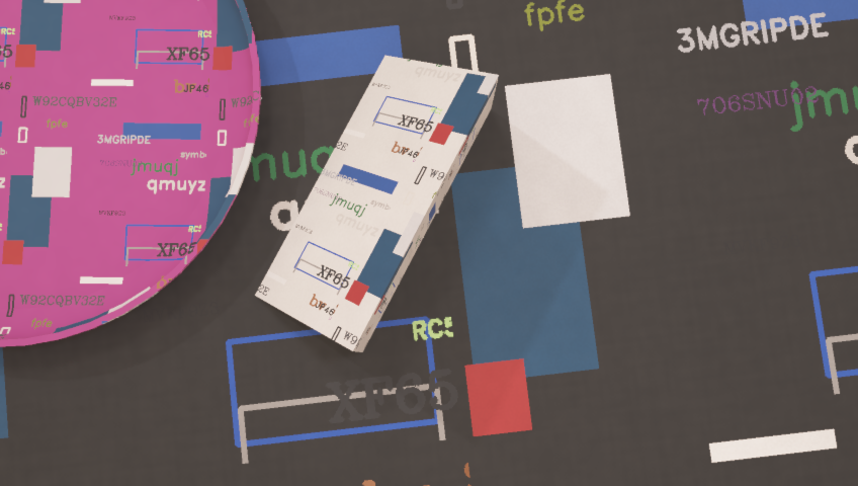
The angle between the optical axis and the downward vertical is 7°.
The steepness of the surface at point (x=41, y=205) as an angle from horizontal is 0°.
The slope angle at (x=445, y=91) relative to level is 45°.
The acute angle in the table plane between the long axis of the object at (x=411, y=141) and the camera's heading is 29°.
